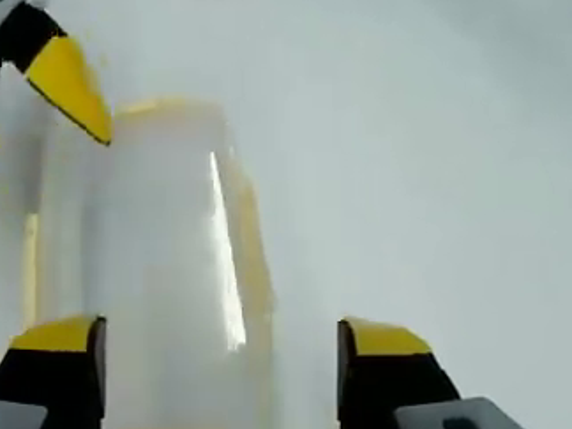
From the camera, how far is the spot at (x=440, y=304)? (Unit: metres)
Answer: about 0.228 m
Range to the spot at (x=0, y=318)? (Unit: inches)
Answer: about 7.9 in
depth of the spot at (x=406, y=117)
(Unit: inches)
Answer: about 11.1 in
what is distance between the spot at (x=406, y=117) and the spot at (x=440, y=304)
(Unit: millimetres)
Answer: about 145 mm
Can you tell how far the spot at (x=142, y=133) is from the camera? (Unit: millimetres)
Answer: about 263 mm
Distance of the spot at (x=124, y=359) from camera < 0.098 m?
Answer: no
